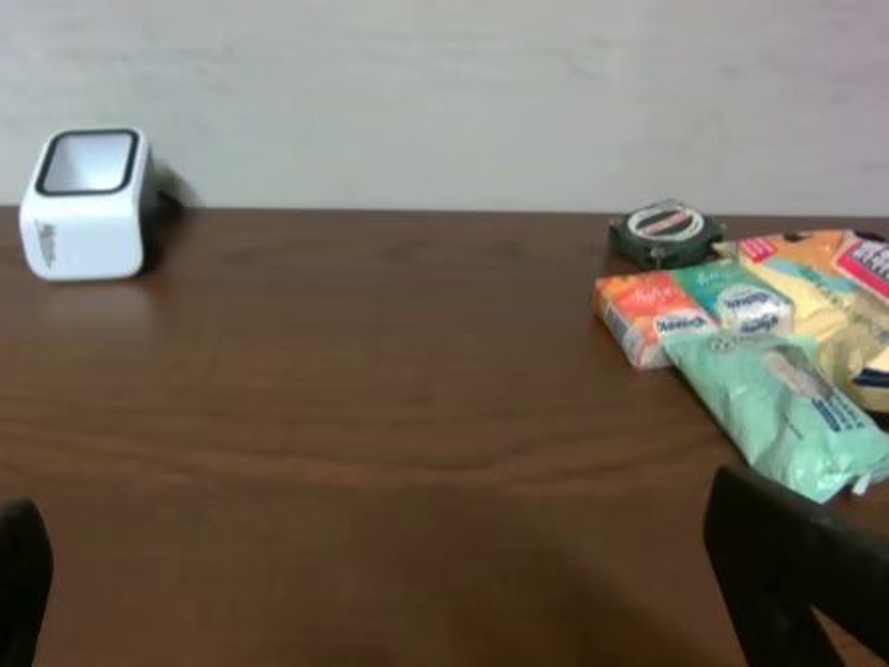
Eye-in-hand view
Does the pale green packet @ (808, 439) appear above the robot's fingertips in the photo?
yes
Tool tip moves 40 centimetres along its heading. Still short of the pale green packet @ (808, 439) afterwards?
no
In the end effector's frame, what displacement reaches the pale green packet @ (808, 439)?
right: 21.1 centimetres, down: 11.1 centimetres, forward: 17.8 centimetres
